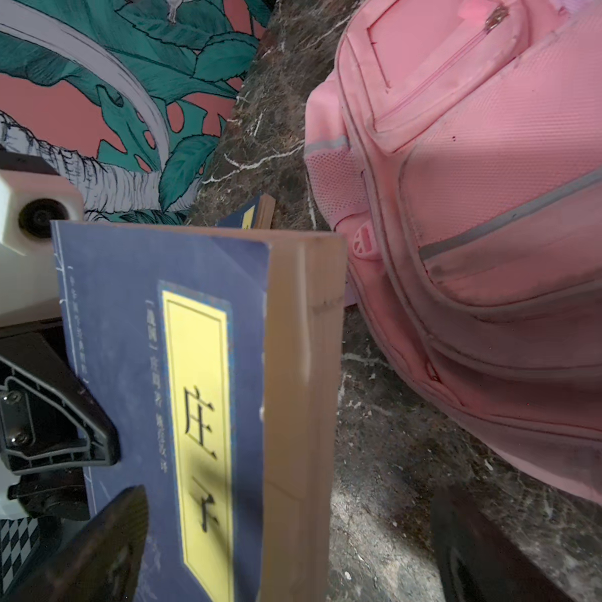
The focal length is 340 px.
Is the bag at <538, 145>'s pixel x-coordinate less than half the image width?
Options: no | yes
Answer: no
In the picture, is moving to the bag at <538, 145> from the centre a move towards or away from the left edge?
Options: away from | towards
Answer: away from
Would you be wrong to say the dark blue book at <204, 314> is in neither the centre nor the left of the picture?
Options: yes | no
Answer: yes
